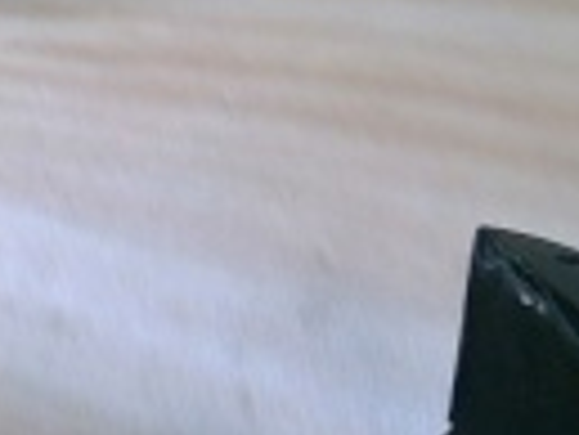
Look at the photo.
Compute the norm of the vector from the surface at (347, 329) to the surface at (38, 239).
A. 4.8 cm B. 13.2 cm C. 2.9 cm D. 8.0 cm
A.

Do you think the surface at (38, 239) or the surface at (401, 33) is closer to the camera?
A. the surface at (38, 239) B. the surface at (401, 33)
A.

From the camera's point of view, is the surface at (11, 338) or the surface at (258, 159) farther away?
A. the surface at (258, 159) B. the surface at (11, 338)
A.

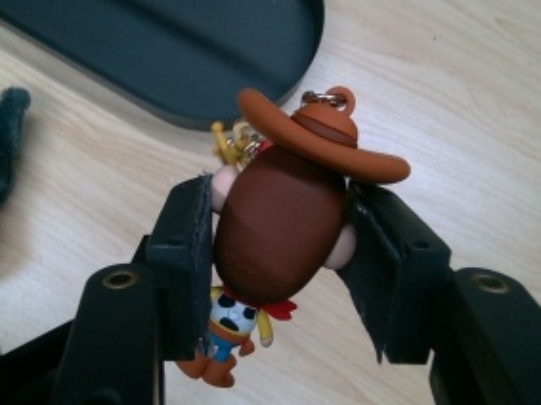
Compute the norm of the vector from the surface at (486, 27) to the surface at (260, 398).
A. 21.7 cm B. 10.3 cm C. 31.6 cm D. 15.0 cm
C.

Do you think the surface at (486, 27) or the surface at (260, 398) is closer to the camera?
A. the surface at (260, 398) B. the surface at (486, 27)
A.

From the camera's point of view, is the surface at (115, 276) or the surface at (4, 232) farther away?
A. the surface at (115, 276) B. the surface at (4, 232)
B.

